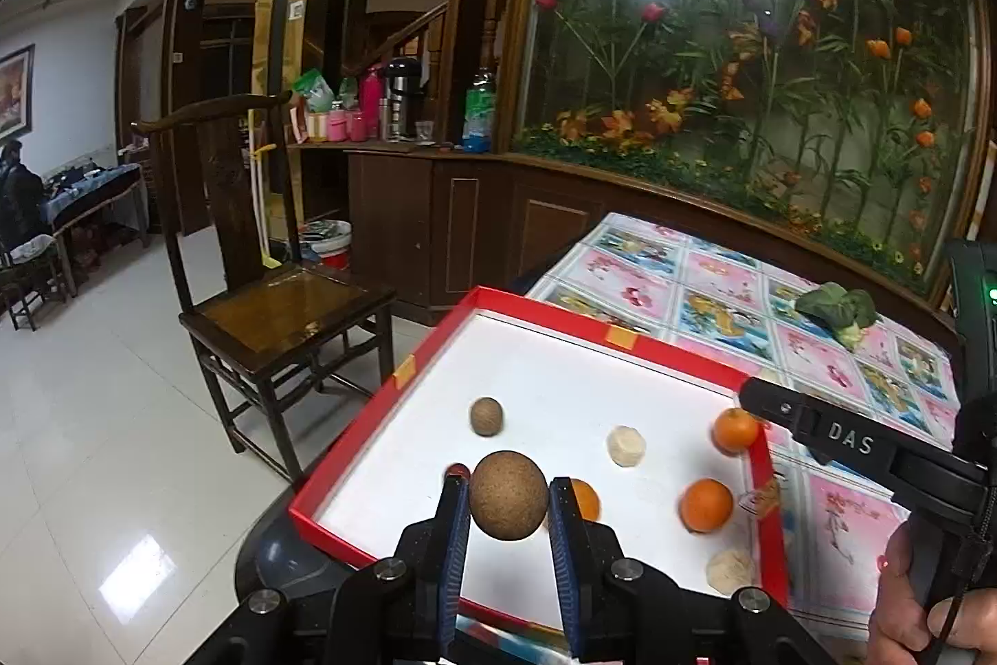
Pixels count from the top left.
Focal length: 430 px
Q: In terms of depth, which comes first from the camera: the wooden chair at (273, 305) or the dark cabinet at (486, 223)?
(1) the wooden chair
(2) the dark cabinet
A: (1)
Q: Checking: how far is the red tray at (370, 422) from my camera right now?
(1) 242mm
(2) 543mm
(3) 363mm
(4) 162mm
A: (1)
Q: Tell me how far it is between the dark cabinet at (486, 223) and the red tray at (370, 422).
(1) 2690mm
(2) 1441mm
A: (2)
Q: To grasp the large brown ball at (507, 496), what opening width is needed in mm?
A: 22mm
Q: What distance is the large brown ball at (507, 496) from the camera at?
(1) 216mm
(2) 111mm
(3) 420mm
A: (2)
